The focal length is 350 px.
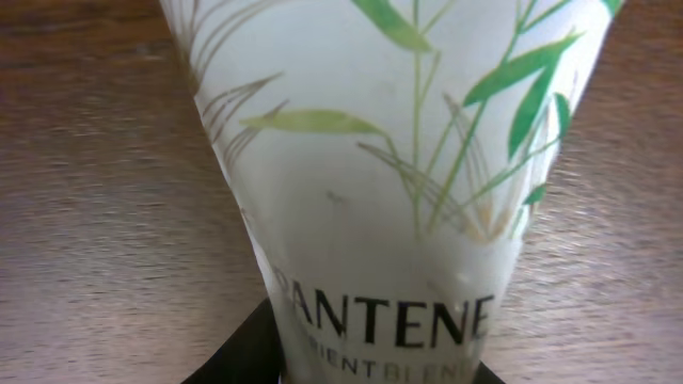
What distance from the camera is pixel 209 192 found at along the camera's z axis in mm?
89

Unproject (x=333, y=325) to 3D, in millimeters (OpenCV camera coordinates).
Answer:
(-1, 25, 63)

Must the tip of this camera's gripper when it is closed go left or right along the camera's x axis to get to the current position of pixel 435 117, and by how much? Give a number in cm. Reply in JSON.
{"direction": "right", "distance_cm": 1.7}

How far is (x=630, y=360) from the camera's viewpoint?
0.345ft

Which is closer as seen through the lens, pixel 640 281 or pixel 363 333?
pixel 363 333

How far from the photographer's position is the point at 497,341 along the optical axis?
10.4 centimetres

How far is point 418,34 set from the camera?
56 mm

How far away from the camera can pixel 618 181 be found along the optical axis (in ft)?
0.280

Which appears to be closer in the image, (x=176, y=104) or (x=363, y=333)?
(x=363, y=333)

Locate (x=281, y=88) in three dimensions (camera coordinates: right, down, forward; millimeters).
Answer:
(-10, -18, 60)

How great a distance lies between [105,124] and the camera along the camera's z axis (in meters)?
0.084

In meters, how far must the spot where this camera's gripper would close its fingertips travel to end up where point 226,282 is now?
0.033

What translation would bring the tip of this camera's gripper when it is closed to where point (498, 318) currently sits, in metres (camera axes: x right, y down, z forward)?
(0.047, 0.003, 0.006)

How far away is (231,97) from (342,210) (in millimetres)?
30

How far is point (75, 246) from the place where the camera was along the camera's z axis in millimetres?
96

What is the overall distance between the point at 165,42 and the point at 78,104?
0.090ft

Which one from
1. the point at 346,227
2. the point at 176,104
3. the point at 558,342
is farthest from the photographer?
the point at 558,342

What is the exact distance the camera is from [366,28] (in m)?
0.056

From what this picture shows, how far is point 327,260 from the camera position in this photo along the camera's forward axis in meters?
0.062

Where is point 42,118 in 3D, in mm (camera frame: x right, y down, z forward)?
(-72, -18, 84)

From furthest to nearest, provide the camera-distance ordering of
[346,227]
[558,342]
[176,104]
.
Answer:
[558,342]
[176,104]
[346,227]

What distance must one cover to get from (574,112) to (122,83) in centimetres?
10.5

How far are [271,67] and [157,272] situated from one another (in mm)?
71

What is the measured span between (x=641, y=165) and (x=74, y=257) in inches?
5.99

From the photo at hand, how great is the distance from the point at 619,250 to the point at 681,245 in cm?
1.6

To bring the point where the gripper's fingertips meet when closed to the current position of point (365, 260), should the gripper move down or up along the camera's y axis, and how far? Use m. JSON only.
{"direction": "up", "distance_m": 0.023}
